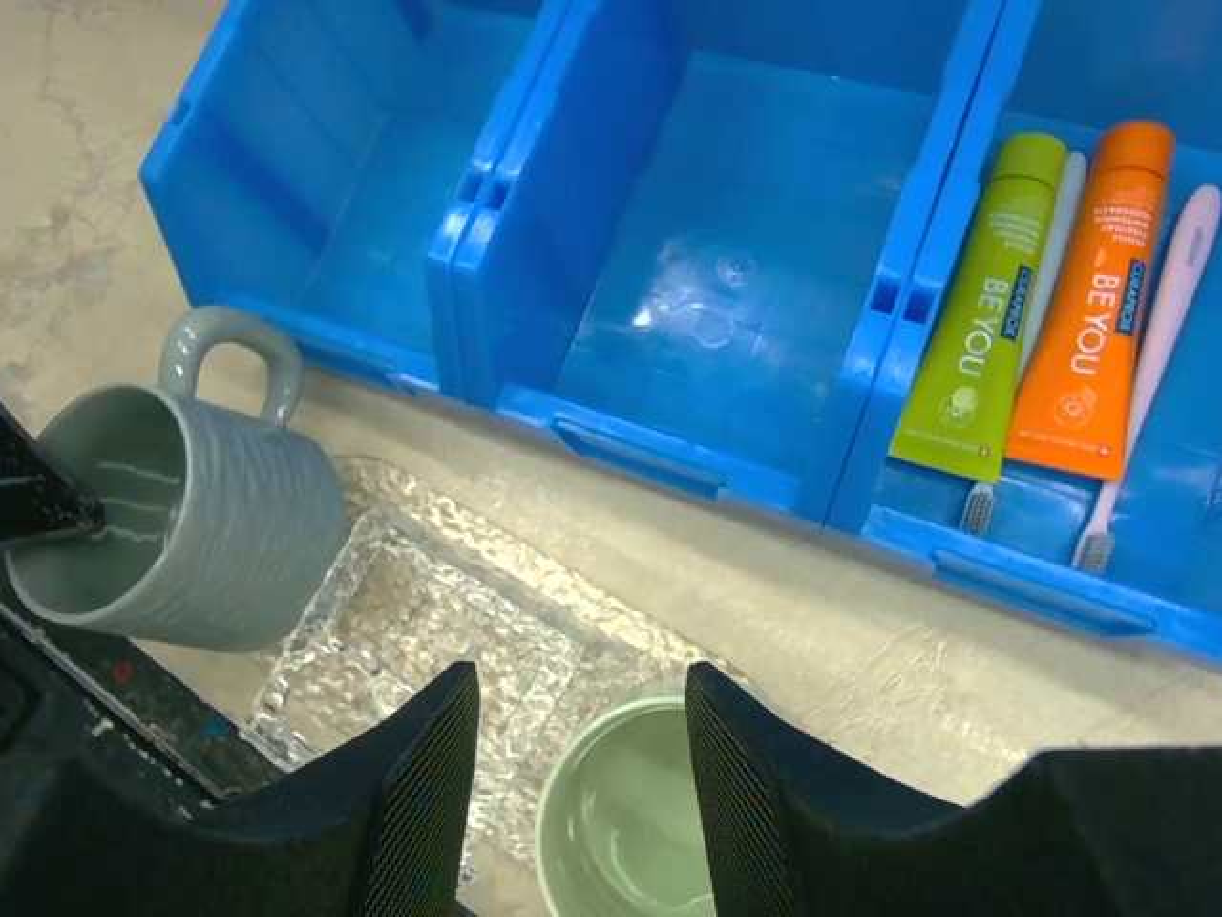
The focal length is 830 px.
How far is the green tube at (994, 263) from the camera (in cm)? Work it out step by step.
True size ≈ 14.9 cm
Edge pixels: (943, 470), (1027, 134)
Size in the image = sqrt((1027 - 943)^2 + (470 - 134)^2) = 346 px
Distance from the camera = focal length * true size / size in the image = 830 * 14.9 / 346 = 35.7 cm
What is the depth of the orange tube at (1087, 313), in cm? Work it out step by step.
True size ≈ 14.8 cm
Edge pixels: (1063, 468), (1117, 127)
Size in the image = sqrt((1117 - 1063)^2 + (468 - 127)^2) = 345 px
Distance from the camera = focal length * true size / size in the image = 830 * 14.8 / 345 = 35.6 cm
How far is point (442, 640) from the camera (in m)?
0.380
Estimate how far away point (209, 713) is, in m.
0.403
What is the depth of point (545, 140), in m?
0.312
